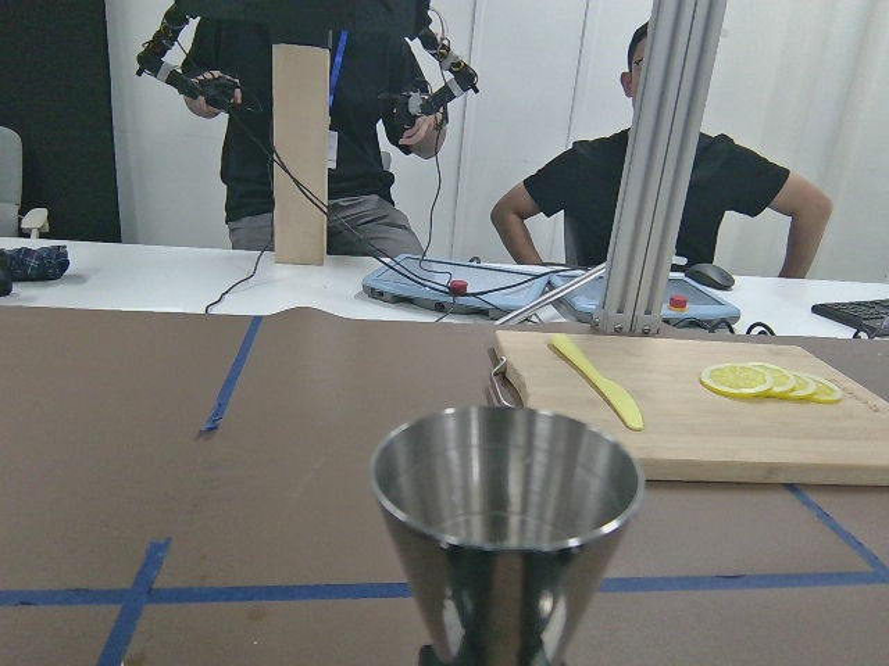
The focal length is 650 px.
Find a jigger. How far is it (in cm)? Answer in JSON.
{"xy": [507, 505], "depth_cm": 21.1}
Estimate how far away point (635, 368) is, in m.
0.58
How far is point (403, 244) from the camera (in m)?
1.49
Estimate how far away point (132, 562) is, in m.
0.33
